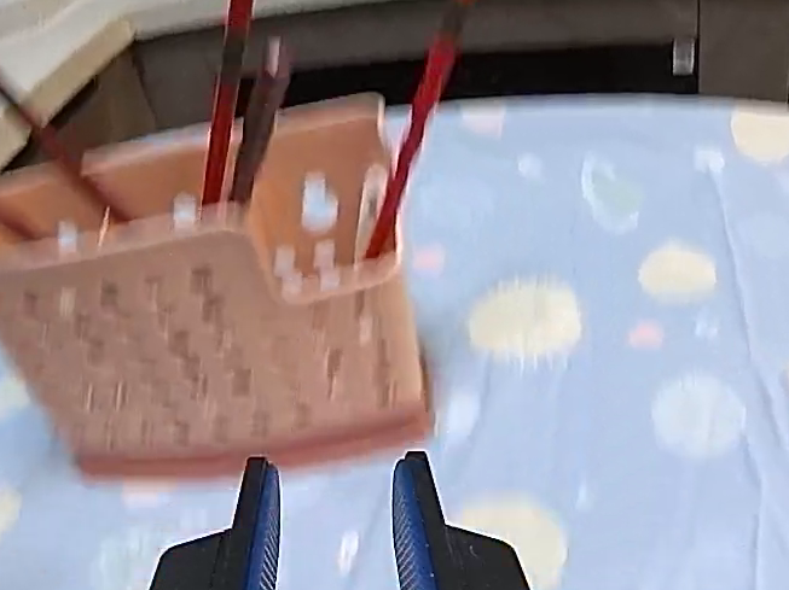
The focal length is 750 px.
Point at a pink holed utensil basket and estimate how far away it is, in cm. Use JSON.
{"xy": [183, 343], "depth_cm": 29.8}
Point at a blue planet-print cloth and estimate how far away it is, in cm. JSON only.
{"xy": [740, 398], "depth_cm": 31.6}
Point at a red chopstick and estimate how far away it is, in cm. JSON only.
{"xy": [437, 65], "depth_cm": 27.3}
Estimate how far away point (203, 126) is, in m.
0.97
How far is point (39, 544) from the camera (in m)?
0.34
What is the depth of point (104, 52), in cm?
81.8
